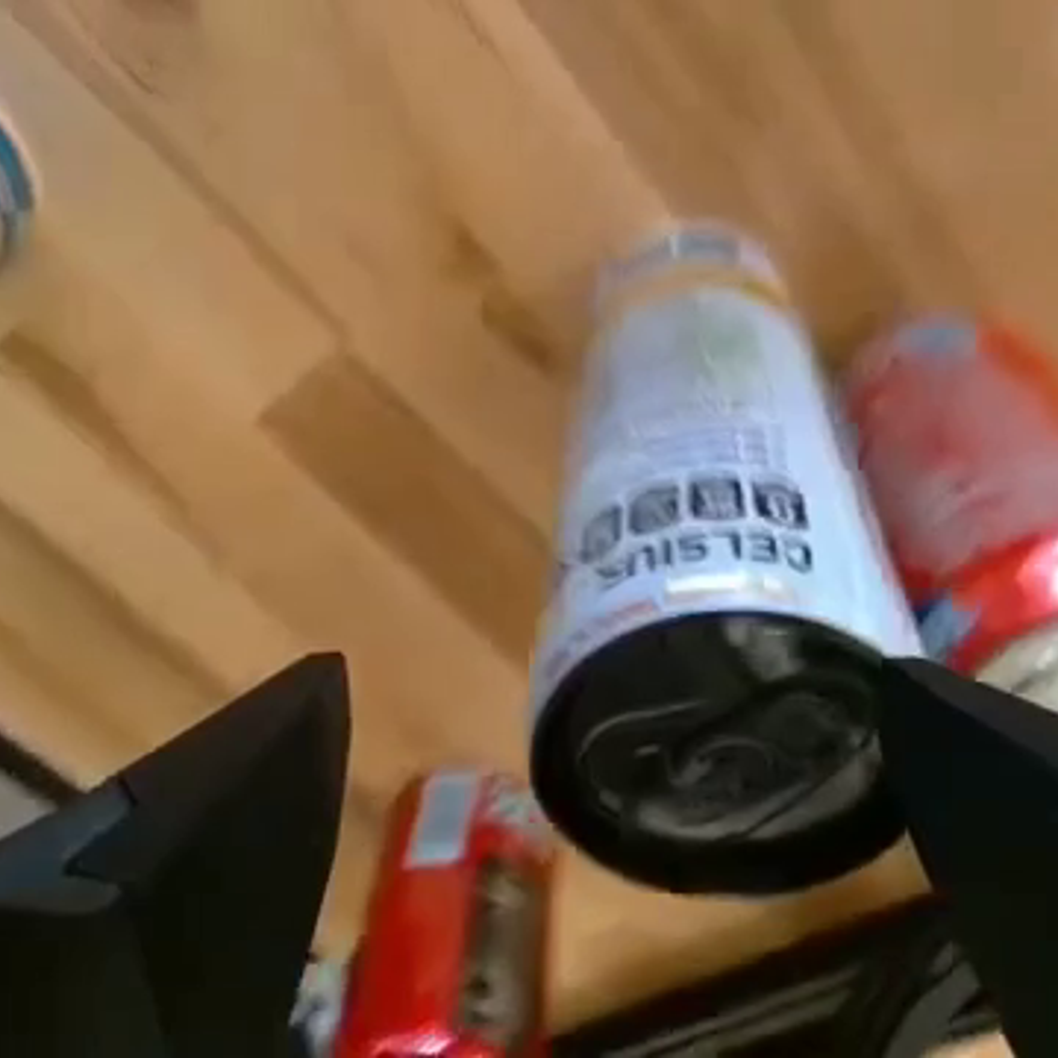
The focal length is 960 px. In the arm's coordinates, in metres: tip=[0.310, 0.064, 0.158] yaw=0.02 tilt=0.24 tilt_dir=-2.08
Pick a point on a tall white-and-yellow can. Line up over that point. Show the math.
Tall white-and-yellow can: pixel (721, 559)
Spot straight below the gripper: (644, 611)
Offset right in the image ≈ 0.009 m
Offset up in the image ≈ 0.005 m
Image right, in the arm's axes = (cos(yaw), sin(yaw)) = (cos(0.02), sin(0.02)) = (1.000, 0.020)
Image up, in the arm's axes = (-sin(yaw), cos(yaw)) = (-0.020, 1.000)
Move = offset right * image right + offset up * image up = 0.009 * (1.000, 0.020) + 0.005 * (-0.020, 1.000) = (0.009, 0.005) m
Goal = tip + move = (0.310, 0.064) + (0.009, 0.005) = (0.319, 0.069) m
Distance to move = sqrt(0.009^2 + 0.005^2) = 0.010 m
Lined up to begin with (within 0.02 m)? 0.010 < 0.02, so yes
